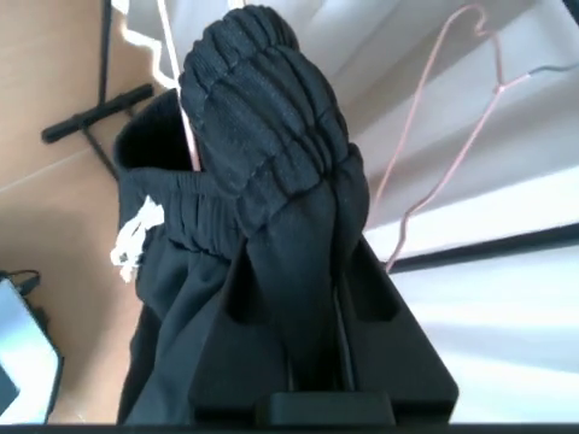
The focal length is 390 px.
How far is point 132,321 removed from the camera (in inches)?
47.85

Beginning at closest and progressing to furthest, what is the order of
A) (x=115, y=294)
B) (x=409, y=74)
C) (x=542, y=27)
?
(x=542, y=27), (x=409, y=74), (x=115, y=294)

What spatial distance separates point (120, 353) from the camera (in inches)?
46.31

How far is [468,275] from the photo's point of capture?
0.86 meters

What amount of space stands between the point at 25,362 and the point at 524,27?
1119 millimetres

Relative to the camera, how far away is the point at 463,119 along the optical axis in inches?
27.53

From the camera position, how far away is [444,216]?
0.83 meters

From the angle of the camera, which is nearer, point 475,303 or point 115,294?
point 475,303

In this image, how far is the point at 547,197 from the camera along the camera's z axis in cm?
64.0

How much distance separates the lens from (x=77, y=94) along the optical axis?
1.30 metres

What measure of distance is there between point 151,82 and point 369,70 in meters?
0.95

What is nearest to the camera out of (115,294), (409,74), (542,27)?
(542,27)

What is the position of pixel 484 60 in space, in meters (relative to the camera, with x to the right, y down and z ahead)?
(0.305, -0.245, 0.618)

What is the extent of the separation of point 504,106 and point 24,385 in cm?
108.2

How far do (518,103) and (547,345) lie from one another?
1.644 feet

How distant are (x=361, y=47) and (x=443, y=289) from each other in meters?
0.59

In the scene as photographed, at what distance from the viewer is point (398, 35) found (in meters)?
0.70

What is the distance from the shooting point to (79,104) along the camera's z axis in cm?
129.3

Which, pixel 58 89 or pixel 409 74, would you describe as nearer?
pixel 409 74

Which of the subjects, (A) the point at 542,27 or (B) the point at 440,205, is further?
(B) the point at 440,205

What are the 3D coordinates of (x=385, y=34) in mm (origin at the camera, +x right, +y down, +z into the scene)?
(176, -337, 718)

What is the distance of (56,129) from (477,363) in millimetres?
1436

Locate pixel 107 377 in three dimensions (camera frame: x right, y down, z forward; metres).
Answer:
(-0.557, 0.495, 1.145)
